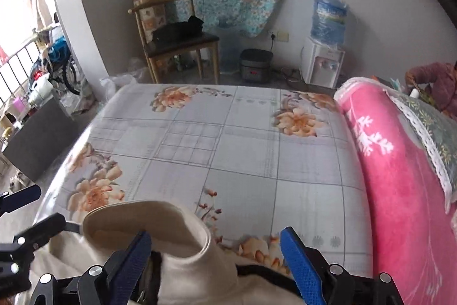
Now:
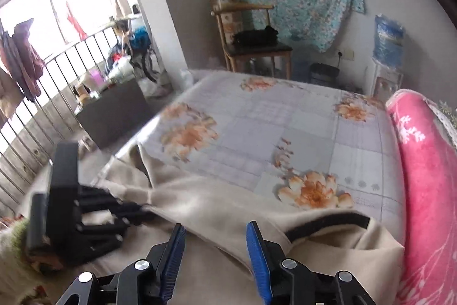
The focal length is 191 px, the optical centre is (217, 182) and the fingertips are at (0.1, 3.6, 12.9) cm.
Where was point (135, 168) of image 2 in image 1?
[50, 255]
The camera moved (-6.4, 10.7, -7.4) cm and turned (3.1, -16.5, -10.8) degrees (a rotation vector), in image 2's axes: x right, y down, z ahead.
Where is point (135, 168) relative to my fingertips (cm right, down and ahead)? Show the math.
In image 1: (50, 255)
Lens distortion: too large to triangulate
Depth by eye ≈ 33.4 cm
Right of the camera ≈ -15.2 cm
Down from the camera ≈ -2.5 cm
Offset = (right, down, depth) − fingertips = (-15.2, -2.5, 33.4) − (0.1, 3.6, 12.9) = (-15.3, -6.1, 20.5) cm
If I closed now, would that point be between the fingertips? no
